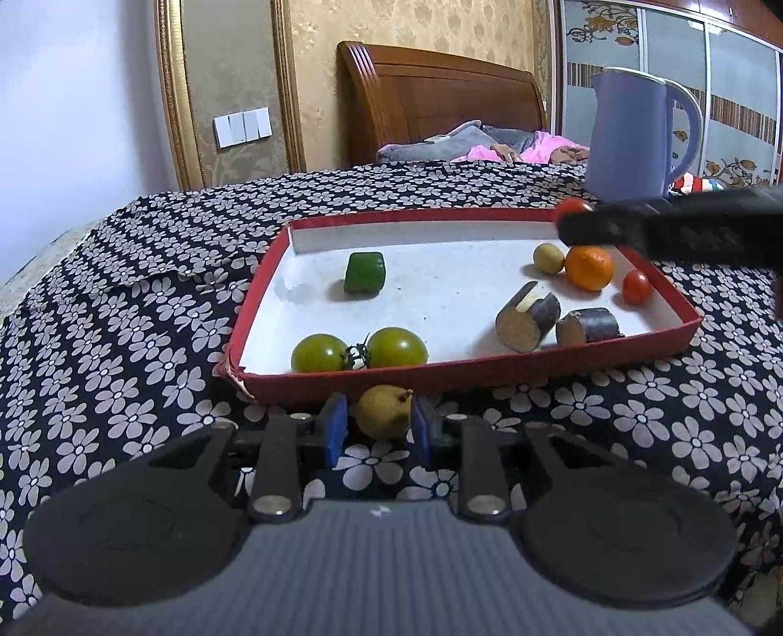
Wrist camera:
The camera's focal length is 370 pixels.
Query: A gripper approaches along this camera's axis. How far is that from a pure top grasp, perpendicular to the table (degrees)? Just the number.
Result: 53
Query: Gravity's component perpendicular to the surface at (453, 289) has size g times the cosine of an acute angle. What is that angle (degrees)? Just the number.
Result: 3
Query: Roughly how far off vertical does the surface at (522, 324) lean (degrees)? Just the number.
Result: 4
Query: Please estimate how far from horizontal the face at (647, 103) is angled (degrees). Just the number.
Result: 88
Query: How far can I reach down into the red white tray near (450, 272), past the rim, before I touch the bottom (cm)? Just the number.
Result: 3.1
